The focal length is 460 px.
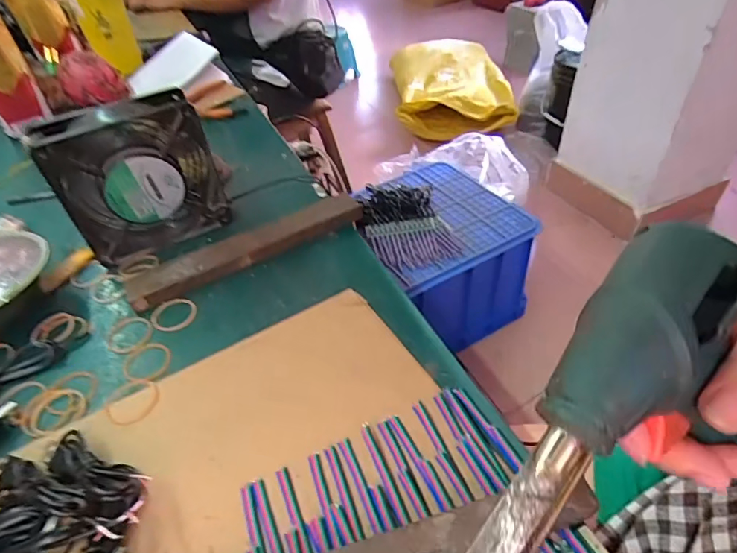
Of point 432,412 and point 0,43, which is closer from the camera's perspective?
point 432,412

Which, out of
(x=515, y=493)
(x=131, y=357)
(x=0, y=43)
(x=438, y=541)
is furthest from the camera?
(x=0, y=43)

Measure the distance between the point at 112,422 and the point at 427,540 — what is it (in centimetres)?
20.4

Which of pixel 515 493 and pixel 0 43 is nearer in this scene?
pixel 515 493

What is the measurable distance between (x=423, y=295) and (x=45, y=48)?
2.518ft

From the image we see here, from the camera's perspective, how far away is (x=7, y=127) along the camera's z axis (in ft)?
1.98

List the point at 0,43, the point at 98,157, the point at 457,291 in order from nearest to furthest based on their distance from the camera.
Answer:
the point at 98,157
the point at 0,43
the point at 457,291

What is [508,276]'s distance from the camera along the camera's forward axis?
1.16 meters

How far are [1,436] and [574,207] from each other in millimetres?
1676

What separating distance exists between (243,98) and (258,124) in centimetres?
8.0

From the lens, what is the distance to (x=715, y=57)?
3.974 feet

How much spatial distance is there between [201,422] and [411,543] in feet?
0.48

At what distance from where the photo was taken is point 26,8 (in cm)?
67.3

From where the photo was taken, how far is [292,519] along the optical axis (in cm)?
24.1

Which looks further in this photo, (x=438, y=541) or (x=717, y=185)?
(x=717, y=185)

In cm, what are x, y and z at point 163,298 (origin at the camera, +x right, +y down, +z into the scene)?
(-16.2, 1.7, 36.7)

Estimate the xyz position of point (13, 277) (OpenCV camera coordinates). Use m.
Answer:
(-0.307, 0.001, 0.403)

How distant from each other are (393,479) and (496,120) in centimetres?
202.7

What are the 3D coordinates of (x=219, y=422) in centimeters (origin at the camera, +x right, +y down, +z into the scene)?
(-9.1, 8.9, 28.6)

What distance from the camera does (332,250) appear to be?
0.41 m

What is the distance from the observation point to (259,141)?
0.56m

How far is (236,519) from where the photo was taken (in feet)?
0.81

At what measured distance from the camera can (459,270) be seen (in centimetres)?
102.8
